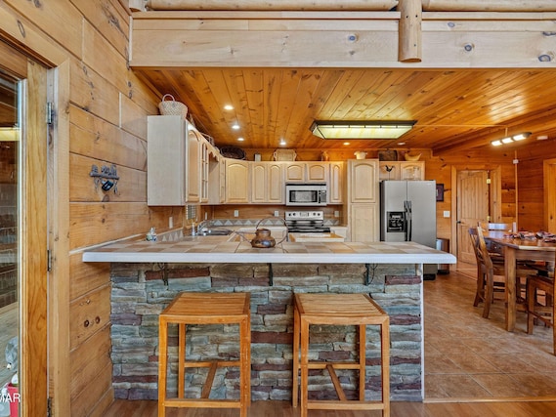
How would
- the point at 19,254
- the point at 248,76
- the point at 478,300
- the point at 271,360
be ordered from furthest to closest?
the point at 478,300, the point at 248,76, the point at 271,360, the point at 19,254

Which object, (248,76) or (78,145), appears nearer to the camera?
(78,145)

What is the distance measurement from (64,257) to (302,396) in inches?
55.0

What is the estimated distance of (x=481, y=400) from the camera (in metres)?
1.90

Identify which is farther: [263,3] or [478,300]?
[478,300]

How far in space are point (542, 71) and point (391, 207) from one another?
110 inches

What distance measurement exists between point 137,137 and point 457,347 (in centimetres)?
335

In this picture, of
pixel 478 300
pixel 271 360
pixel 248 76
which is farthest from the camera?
pixel 478 300

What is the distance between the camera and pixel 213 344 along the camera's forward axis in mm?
1957

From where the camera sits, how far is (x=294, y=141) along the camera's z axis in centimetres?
484

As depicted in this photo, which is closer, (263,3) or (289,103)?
(263,3)

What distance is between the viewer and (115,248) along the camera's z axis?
175 cm

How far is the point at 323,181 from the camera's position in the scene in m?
5.07

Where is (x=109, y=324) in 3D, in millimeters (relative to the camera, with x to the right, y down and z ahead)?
(-1099, 763, 1933)

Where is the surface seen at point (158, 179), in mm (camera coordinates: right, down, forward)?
(-978, -242, 2411)

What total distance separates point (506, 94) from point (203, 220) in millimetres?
4345

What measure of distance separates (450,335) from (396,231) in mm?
2143

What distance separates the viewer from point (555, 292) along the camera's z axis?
2.44 meters

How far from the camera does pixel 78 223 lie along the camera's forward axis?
1611 mm

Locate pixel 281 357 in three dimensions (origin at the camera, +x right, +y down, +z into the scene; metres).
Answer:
(0.03, 1.01, 1.95)

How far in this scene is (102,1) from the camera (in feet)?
5.92

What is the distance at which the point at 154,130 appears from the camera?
2.41 meters

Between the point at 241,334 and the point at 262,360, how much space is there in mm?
575
